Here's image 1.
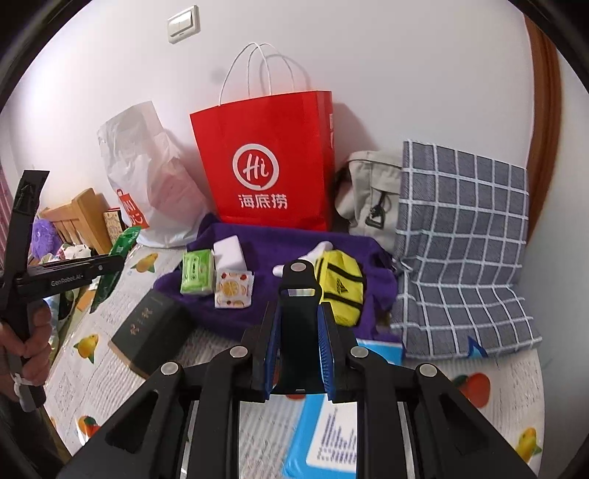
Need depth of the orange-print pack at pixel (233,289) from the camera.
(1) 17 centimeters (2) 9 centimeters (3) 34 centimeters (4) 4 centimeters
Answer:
(3)
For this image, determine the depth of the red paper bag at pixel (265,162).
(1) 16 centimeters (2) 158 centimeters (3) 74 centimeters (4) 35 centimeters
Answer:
(4)
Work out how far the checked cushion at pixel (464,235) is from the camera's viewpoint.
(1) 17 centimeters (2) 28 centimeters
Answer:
(2)
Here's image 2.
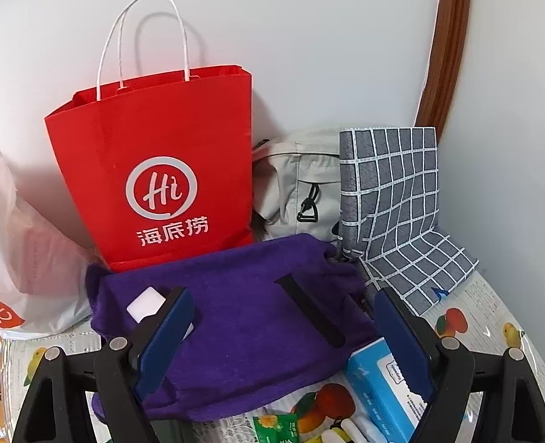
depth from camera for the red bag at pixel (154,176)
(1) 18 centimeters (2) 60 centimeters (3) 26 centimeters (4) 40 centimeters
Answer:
(3)
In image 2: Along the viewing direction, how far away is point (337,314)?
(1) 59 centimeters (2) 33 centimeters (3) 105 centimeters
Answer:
(2)
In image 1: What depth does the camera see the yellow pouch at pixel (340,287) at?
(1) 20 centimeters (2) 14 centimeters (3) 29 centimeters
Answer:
(3)
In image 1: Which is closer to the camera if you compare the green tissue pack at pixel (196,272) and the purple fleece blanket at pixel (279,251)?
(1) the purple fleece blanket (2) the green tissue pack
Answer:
(2)
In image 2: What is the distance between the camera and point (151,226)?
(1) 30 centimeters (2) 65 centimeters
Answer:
(1)
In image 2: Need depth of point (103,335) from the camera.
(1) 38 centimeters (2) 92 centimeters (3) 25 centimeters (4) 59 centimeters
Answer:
(3)
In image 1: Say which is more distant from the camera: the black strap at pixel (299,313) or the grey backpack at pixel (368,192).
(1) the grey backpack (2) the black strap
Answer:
(1)
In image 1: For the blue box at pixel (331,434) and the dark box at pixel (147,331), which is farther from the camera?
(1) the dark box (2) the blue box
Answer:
(1)
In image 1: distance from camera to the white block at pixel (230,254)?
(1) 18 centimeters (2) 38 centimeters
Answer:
(2)
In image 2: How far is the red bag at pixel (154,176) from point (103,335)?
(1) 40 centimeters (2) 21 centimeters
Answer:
(2)
